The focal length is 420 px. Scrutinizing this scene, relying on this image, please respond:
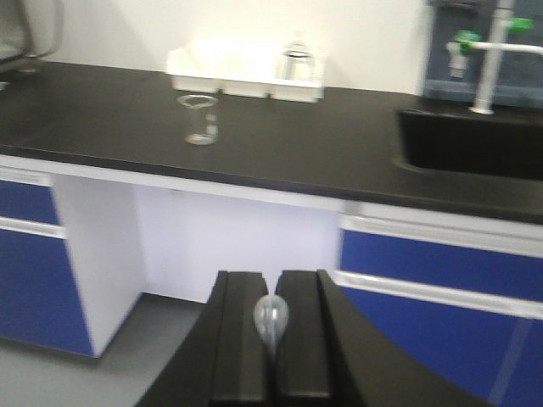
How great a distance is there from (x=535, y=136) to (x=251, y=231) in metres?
0.830

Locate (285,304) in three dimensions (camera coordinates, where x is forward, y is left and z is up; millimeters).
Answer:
(103, -3, -28)

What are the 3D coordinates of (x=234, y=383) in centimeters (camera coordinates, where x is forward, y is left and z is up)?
(7.6, 0.7, -3.5)

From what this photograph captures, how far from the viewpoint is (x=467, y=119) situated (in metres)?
1.167

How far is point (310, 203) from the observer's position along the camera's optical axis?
820 mm

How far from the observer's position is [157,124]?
3.399 feet

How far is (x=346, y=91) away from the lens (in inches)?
54.18

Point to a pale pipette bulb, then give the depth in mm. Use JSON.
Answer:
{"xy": [270, 320], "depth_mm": 97}

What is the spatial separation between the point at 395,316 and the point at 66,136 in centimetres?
83.1

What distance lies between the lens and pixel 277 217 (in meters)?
1.216

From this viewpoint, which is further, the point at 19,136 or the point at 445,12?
the point at 445,12

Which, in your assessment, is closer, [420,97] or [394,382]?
[394,382]

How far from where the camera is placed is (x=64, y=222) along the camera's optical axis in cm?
99.5

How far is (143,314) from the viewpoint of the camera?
1.429m

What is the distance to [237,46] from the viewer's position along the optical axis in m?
1.404

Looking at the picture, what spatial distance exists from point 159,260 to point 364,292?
2.523 ft

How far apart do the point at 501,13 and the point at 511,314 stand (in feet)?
2.557

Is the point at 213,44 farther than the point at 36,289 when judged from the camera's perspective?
Yes
